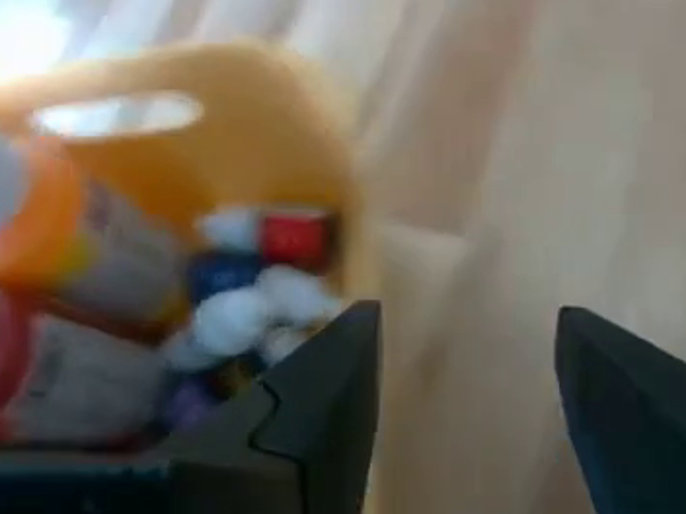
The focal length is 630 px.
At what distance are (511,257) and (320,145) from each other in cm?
7.4

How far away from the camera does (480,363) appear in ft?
0.599

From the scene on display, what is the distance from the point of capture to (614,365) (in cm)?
8.0

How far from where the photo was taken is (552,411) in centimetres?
17.2

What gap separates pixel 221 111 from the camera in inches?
6.06

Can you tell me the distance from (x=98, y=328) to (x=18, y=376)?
0.104 feet

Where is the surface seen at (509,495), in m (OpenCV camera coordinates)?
(0.045, 0.064, 0.169)

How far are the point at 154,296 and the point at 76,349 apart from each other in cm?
2.9

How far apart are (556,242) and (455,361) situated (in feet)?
0.156

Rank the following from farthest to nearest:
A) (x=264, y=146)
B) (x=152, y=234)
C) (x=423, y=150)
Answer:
(x=423, y=150) → (x=152, y=234) → (x=264, y=146)

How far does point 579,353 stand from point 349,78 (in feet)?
0.538

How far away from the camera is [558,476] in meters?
0.166

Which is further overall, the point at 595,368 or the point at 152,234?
the point at 152,234

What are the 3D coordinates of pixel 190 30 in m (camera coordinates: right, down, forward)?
(-0.062, -0.093, 0.264)

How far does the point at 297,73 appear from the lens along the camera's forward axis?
0.439 ft

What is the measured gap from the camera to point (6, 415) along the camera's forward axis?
0.467 feet

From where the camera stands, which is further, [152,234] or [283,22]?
[283,22]

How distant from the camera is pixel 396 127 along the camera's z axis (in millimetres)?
218

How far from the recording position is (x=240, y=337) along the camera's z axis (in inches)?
6.89

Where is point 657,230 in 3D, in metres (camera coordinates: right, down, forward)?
(0.094, -0.008, 0.178)

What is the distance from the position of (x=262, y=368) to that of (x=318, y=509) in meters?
0.119

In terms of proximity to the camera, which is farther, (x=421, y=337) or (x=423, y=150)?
(x=423, y=150)

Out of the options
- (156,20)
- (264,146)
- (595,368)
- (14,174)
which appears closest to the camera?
(595,368)
